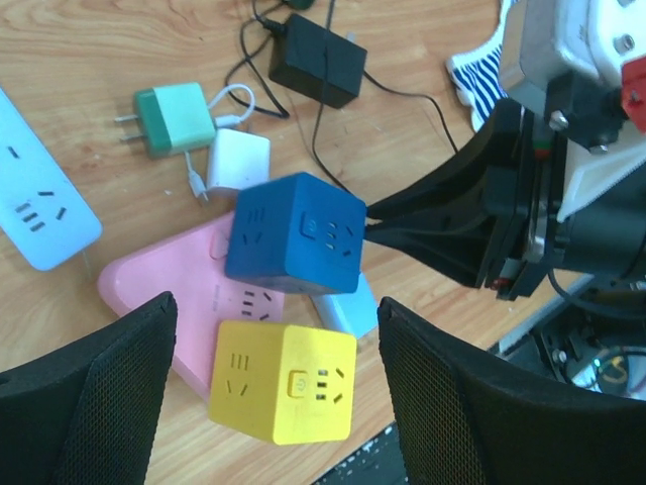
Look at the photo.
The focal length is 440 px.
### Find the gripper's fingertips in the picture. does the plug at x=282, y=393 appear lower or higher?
lower

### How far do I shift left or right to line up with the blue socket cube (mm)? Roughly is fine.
12 right

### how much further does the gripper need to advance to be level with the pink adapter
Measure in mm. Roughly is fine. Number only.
73

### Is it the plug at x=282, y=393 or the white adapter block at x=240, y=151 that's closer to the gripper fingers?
plug

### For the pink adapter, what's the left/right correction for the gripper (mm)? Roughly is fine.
58 left

